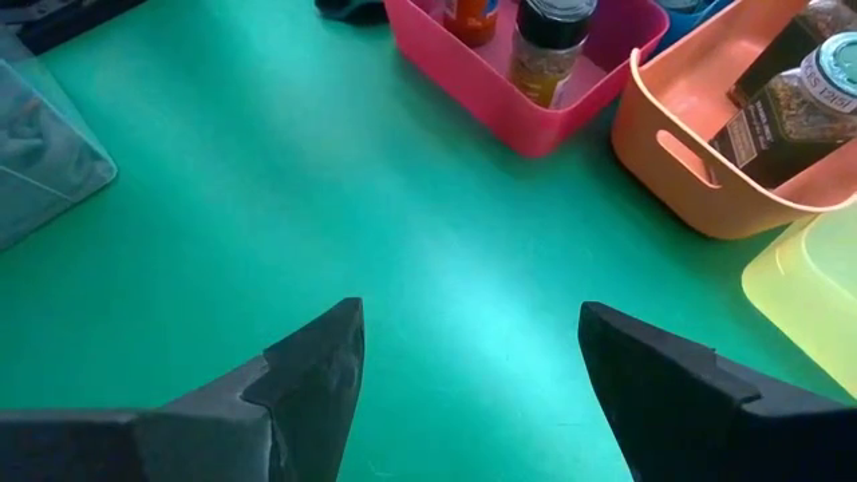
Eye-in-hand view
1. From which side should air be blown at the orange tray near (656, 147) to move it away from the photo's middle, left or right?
Left.
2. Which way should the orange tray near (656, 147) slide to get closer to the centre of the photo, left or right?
Left.
